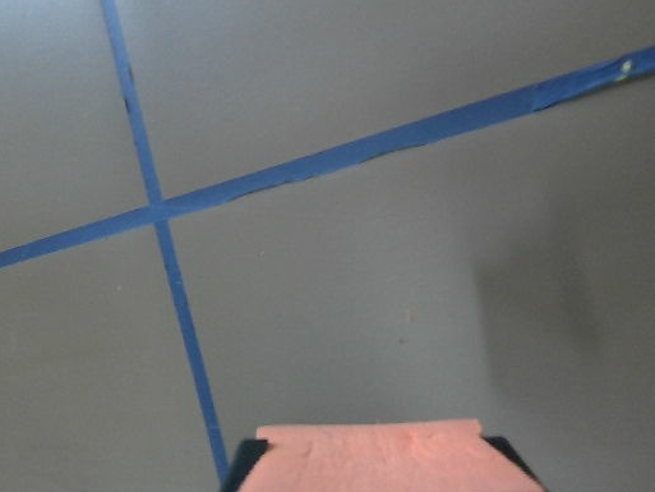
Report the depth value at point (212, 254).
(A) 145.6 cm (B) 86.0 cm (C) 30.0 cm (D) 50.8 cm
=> (C)
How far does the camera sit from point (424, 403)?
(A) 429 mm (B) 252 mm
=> (B)
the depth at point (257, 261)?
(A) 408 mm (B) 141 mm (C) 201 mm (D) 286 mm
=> (D)
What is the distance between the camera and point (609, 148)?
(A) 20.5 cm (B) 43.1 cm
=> (A)
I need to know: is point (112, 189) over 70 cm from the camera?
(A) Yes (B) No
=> (B)
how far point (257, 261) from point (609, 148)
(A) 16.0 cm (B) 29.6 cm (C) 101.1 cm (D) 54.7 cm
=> (A)
